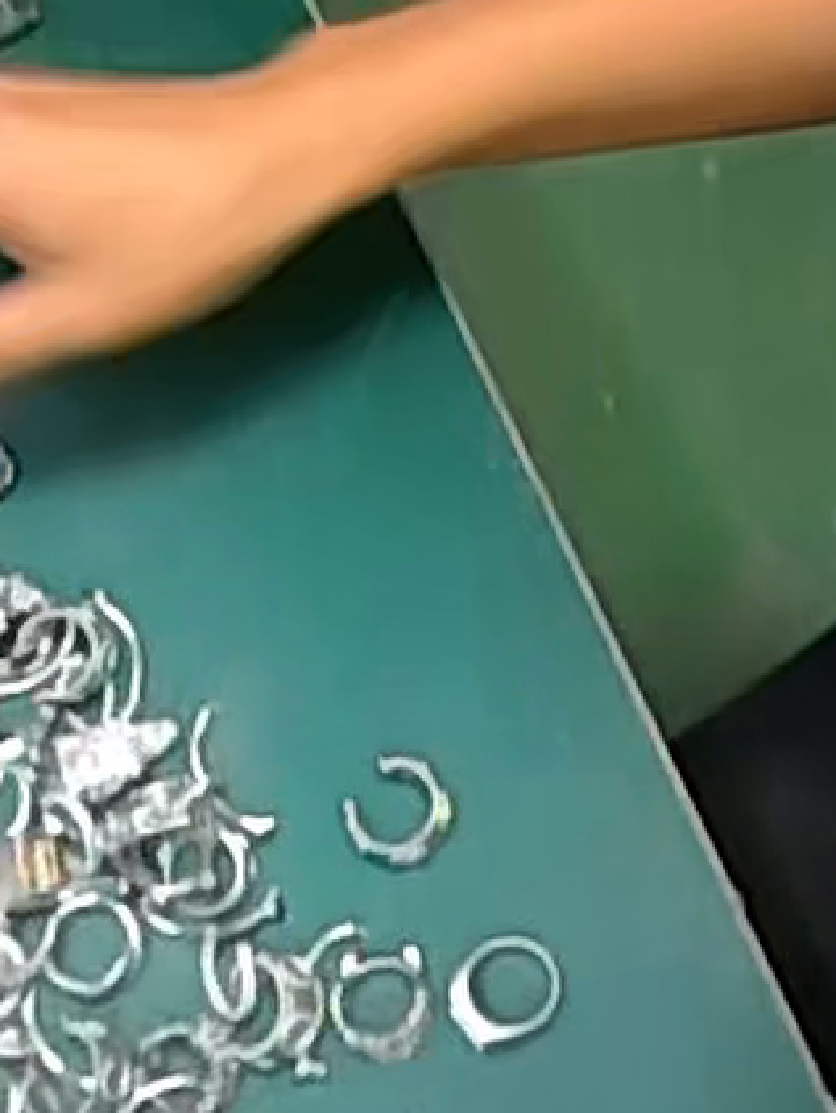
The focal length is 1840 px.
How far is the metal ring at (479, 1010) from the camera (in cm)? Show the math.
Endpoints: (505, 935), (505, 1047)
Real size ≈ 2.5 cm
Size in pixels = 1047 − 935 = 112 px
Distance = focal length × real size / size in pixels = 1840 × 2.5 / 112 = 41.1 cm
